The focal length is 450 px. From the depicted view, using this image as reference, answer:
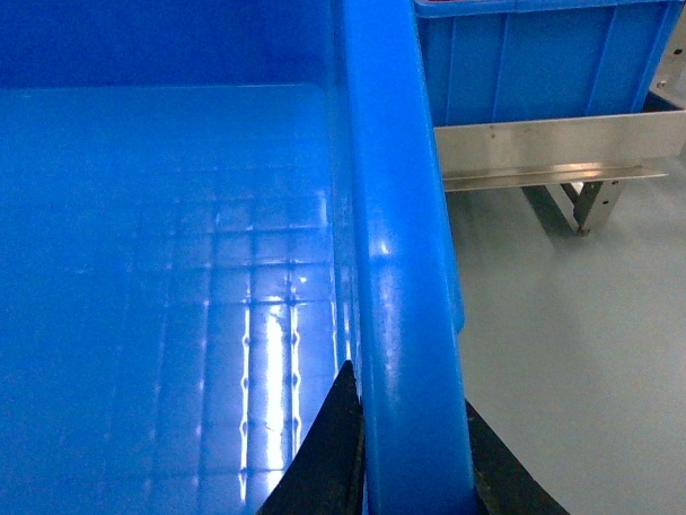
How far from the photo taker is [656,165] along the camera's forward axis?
2.418ft

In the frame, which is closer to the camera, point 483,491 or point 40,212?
point 483,491

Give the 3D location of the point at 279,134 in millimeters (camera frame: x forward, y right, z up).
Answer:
(286, -40, 77)

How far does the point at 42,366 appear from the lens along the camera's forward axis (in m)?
0.23

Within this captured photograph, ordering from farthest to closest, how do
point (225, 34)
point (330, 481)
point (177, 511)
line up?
1. point (225, 34)
2. point (177, 511)
3. point (330, 481)

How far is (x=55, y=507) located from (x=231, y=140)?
20.9cm

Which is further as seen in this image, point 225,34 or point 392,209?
point 225,34

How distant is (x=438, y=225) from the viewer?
0.08 meters

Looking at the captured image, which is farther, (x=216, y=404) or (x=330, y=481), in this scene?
(x=216, y=404)

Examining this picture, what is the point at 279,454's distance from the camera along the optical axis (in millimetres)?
204

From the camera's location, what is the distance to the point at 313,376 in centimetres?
21.9

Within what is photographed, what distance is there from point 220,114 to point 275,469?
0.701 ft

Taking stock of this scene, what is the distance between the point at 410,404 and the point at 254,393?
163 mm

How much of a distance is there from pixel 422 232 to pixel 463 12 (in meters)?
0.57

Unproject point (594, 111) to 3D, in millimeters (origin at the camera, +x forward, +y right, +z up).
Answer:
(674, 380, 222)

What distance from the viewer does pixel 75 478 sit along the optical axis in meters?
0.20

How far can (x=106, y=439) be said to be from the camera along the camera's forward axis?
210mm

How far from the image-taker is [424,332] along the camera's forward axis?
7.4 centimetres

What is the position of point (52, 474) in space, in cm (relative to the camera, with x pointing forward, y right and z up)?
(20.2, -13.0, -9.7)

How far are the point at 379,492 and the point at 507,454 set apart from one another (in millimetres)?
20

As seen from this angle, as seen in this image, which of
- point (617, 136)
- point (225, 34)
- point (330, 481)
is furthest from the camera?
point (617, 136)

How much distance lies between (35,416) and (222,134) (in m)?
0.18

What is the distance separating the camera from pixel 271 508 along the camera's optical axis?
0.196 feet
